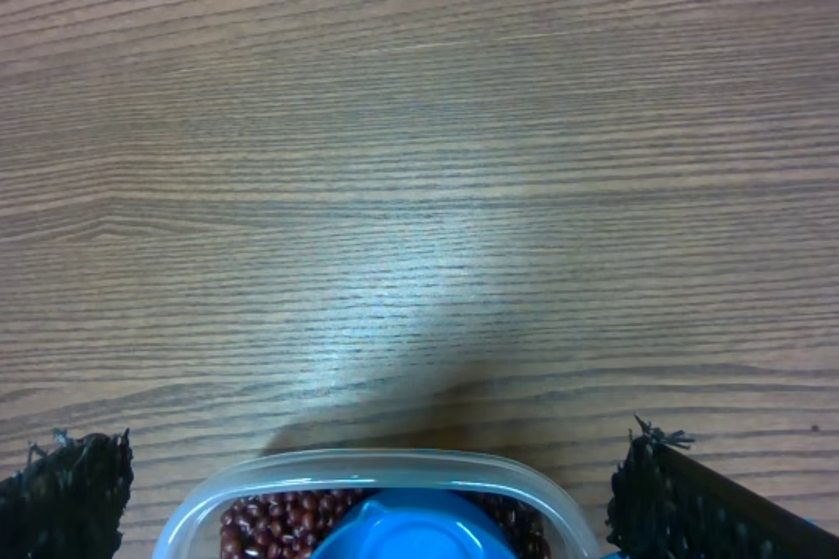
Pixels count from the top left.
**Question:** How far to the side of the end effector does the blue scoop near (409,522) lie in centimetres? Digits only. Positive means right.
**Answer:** +1.0

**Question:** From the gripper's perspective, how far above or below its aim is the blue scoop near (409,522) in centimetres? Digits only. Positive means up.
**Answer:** -7.1

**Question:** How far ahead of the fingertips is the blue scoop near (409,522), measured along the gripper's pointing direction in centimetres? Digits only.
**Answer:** 4.5

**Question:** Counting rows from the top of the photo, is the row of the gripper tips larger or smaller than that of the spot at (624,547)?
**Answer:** smaller

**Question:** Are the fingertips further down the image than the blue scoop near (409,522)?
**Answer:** no

